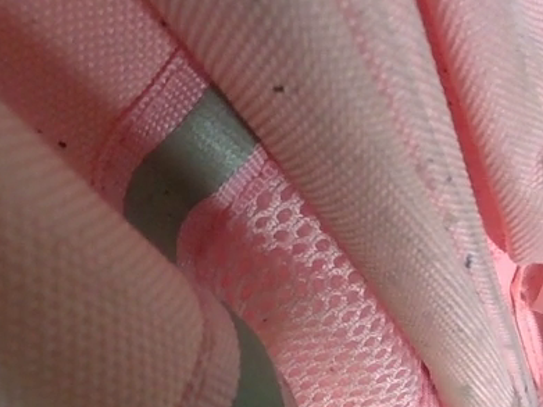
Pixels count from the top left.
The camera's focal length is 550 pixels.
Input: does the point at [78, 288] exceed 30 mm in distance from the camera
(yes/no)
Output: yes
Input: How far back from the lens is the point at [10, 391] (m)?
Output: It's roughly 0.048 m from the lens.
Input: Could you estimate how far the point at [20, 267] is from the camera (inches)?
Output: Approximately 1.9 in.
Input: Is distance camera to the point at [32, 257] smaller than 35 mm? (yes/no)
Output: no
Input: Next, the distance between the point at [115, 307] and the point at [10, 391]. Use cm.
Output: Roughly 1.2 cm.
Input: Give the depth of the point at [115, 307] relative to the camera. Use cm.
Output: 5.1 cm.
